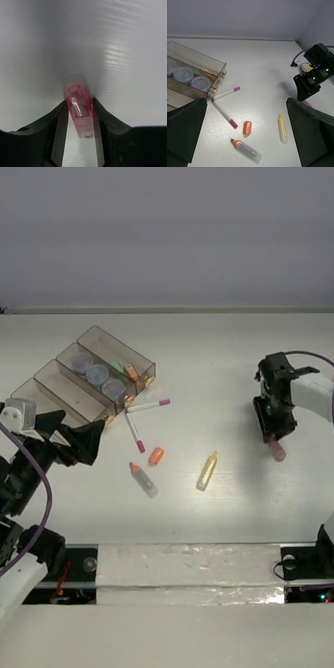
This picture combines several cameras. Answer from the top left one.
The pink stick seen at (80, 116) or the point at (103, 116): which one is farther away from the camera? the pink stick seen at (80, 116)
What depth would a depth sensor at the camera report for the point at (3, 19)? 96 mm
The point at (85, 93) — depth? 138 mm
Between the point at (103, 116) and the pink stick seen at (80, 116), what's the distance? 51 mm
